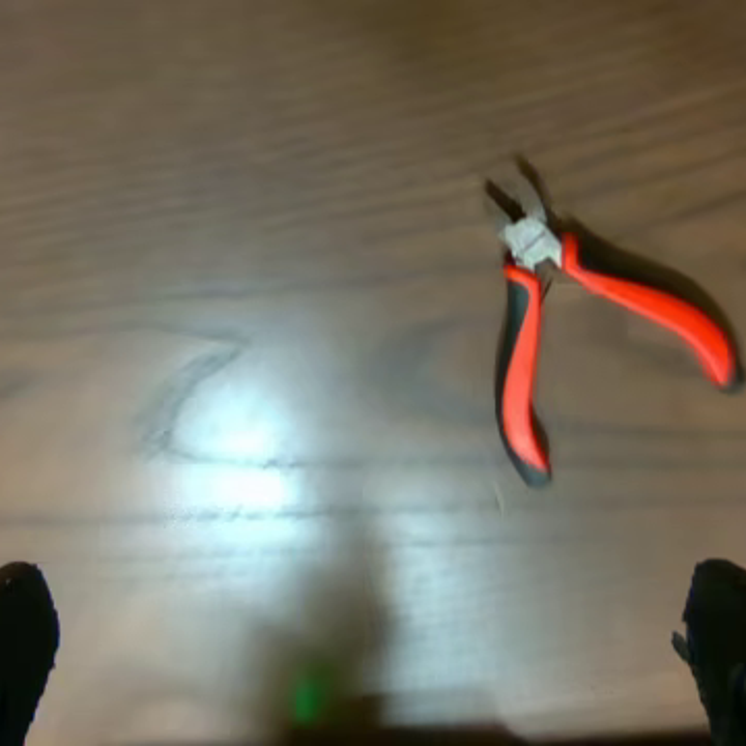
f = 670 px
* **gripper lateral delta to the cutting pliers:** Right 6cm.
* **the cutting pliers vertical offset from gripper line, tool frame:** Up 2cm.
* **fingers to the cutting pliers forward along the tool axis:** 14cm.
